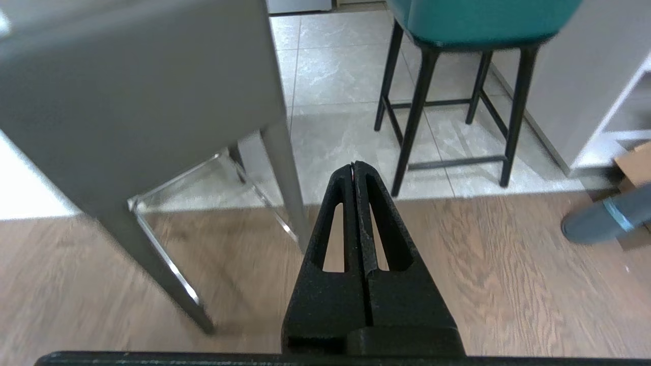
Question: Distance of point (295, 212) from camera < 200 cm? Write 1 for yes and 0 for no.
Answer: 1

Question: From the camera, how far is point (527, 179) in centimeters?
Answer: Somewhere near 121.7 cm.

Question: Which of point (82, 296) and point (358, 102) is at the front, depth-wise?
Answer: That would be point (82, 296).

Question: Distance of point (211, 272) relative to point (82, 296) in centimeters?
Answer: The distance is about 39.6 cm.

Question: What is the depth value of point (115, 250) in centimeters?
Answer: I'd estimate 111.3 cm.

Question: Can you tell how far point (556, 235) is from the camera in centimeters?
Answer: Somewhere near 105.6 cm.

